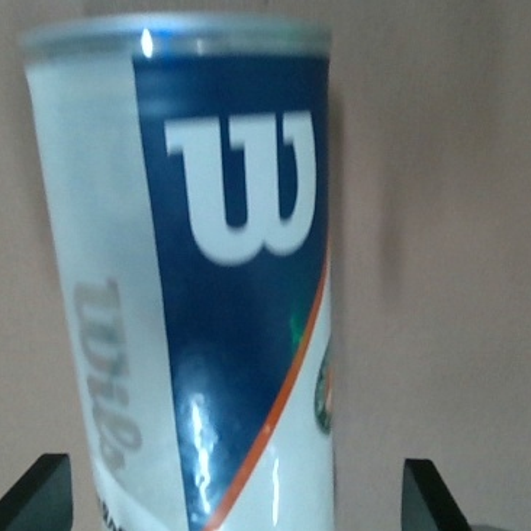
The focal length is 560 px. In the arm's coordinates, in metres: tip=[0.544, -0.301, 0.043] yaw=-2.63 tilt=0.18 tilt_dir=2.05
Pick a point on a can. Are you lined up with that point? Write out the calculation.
Can: at (179, 124)
Where the gripper would land: (237, 491)
Gap right in the image ≈ -0.006 m
Gap up in the image ≈ 0.103 m
Image right, in the arm's axes = (cos(yaw), sin(yaw)) = (cos(-2.63), sin(-2.63)) = (-0.872, -0.490)
Image up, in the arm's axes = (-sin(yaw), cos(yaw)) = (0.490, -0.872)
Move = gap right · image right + gap up · image up = -0.006 · (-0.872, -0.490) + 0.103 · (0.490, -0.872) = (0.056, -0.087) m
Goal = tip + move = (0.544, -0.301) + (0.056, -0.087) = (0.600, -0.388) m
Length of the move = √(0.056² + (-0.087)²) = 0.103 m
Lined up (within 0.02 m)? 0.103 ≥ 0.02, so no
